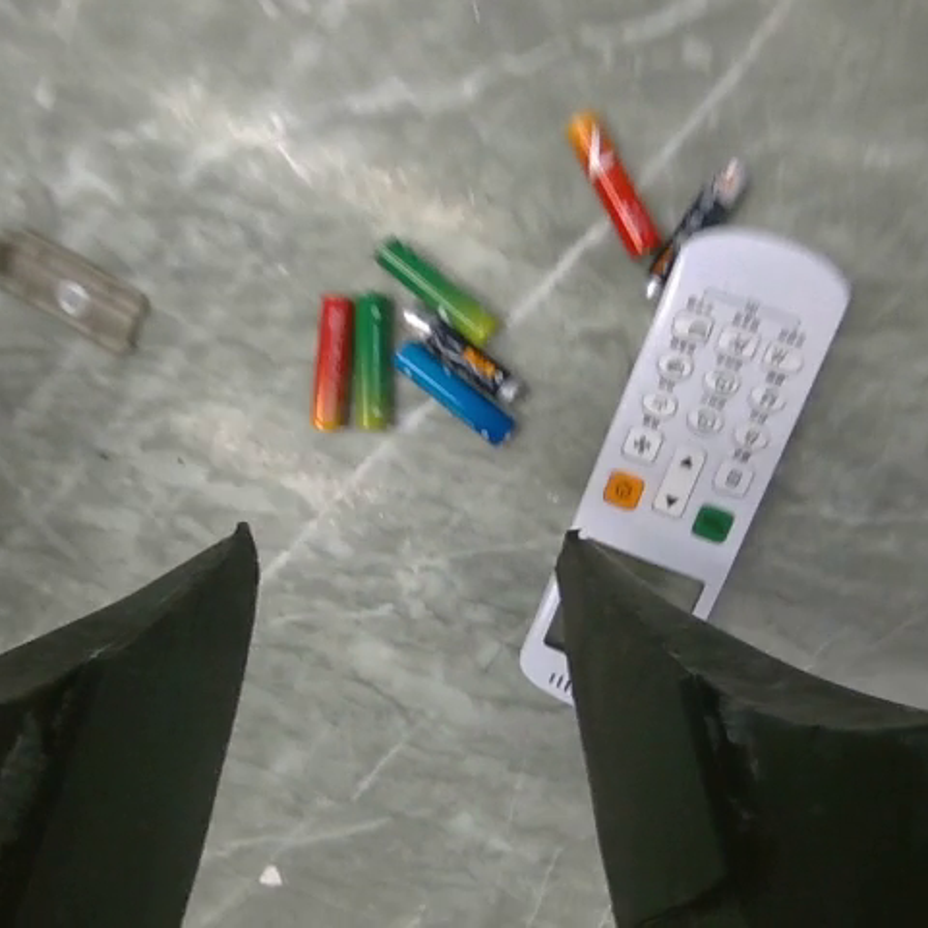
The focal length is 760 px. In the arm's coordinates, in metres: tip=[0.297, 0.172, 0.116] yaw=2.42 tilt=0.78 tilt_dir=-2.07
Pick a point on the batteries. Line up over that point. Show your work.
Batteries: pixel (453, 395)
Spot straight below the gripper: (486, 481)
Gap right in the image ~ -0.009 m
Gap up in the image ~ 0.028 m
Image right, in the arm's axes = (cos(yaw), sin(yaw)) = (cos(2.42), sin(2.42)) = (-0.751, 0.661)
Image up, in the arm's axes = (-sin(yaw), cos(yaw)) = (-0.661, -0.751)
Move = gap right * image right + gap up * image up = -0.009 * (-0.751, 0.661) + 0.028 * (-0.661, -0.751) = (-0.012, -0.027) m
Goal = tip + move = (0.297, 0.172) + (-0.012, -0.027) = (0.285, 0.145) m
Length of the move = sqrt((-0.012)**2 + (-0.027)**2) = 0.030 m
Lined up before moving (within 0.02 m)? 0.030 >= 0.02, so no
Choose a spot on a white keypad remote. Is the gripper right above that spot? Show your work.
White keypad remote: pixel (698, 455)
Spot straight below the gripper: (486, 481)
Gap right in the image ~ 0.062 m
Gap up in the image ~ 0.012 m
Image right, in the arm's axes = (cos(yaw), sin(yaw)) = (cos(2.42), sin(2.42)) = (-0.751, 0.661)
Image up, in the arm's axes = (-sin(yaw), cos(yaw)) = (-0.661, -0.751)
Move = gap right * image right + gap up * image up = 0.062 * (-0.751, 0.661) + 0.012 * (-0.661, -0.751) = (-0.054, 0.032) m
Goal = tip + move = (0.297, 0.172) + (-0.054, 0.032) = (0.243, 0.204) m
Length of the move = sqrt((-0.054)**2 + 0.032**2) = 0.063 m
Lined up (within 0.02 m)? 0.063 >= 0.02, so no
